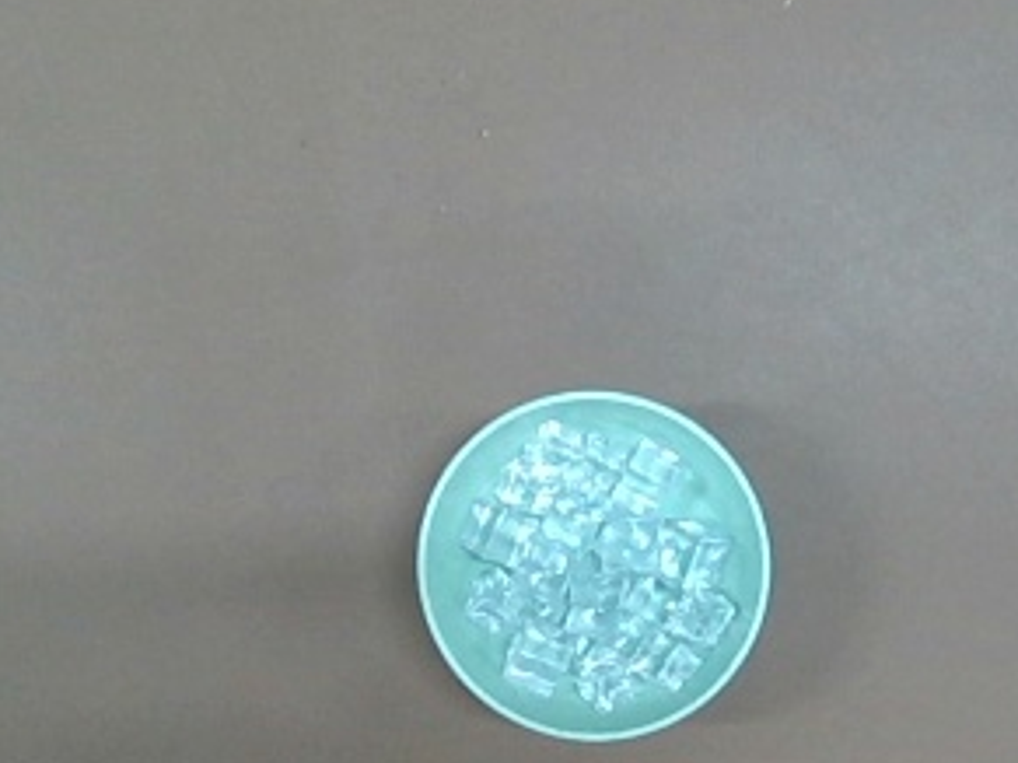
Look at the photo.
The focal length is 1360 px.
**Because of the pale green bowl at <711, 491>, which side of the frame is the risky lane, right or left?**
Right.

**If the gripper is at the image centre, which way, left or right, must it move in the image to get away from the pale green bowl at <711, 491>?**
Left.

